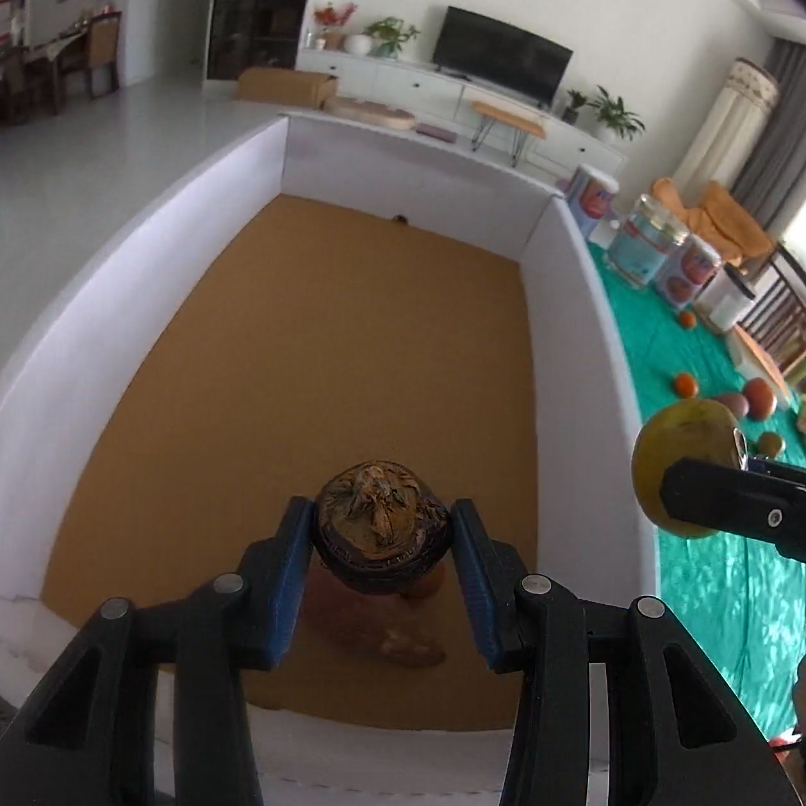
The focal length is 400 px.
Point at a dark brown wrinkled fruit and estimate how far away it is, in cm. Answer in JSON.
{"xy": [378, 527], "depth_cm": 9.9}
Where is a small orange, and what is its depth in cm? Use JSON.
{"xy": [428, 588], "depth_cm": 18.5}
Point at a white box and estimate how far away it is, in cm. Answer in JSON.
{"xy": [577, 341], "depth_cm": 24.4}
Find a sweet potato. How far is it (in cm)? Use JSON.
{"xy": [391, 637], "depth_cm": 15.4}
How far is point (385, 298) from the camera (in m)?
0.32
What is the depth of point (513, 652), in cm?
6.1
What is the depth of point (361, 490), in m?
0.10
